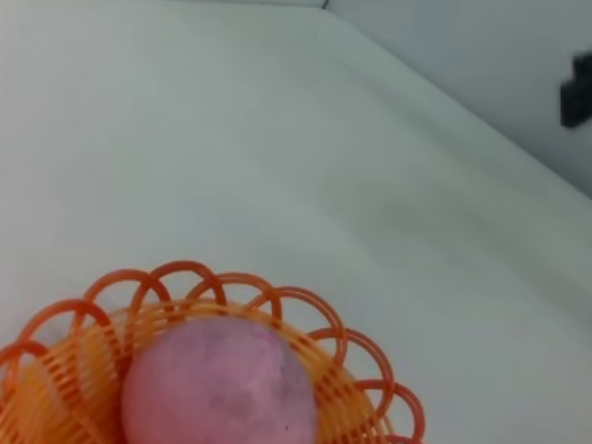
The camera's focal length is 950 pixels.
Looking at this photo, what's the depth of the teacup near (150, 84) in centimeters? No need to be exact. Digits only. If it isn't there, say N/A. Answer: N/A
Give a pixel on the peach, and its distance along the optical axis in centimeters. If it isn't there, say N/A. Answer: (219, 414), 28 centimetres
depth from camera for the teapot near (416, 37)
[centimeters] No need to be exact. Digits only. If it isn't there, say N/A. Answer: N/A
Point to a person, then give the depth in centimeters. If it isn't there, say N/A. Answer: N/A
